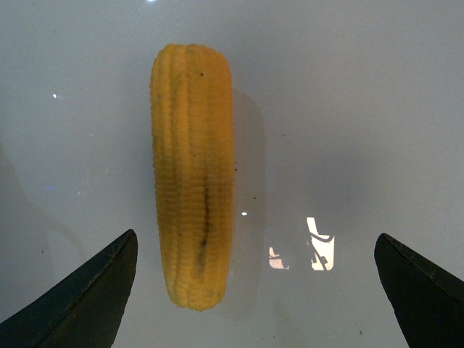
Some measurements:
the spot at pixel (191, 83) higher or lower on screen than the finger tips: Higher
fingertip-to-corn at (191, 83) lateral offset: Left 3.0 cm
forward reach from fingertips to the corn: 8.3 cm
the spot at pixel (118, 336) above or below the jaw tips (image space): Below
